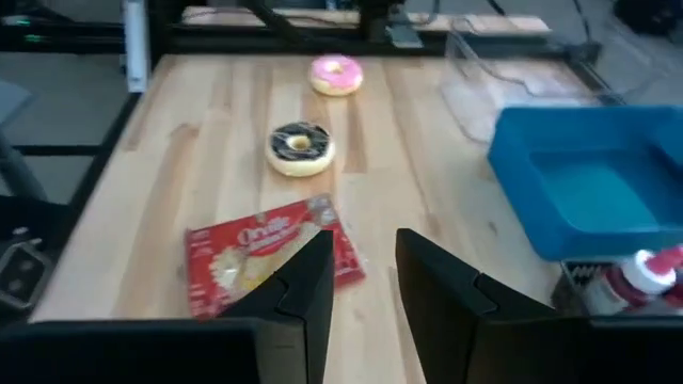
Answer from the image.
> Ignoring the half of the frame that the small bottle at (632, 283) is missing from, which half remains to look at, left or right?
right
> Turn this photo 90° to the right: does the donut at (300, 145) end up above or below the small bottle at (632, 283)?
above
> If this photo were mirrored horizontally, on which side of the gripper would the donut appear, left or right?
right
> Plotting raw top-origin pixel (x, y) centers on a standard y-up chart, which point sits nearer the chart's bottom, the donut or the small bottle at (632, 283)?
the donut
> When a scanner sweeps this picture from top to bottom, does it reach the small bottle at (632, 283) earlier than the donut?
no
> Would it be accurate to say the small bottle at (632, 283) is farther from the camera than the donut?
no
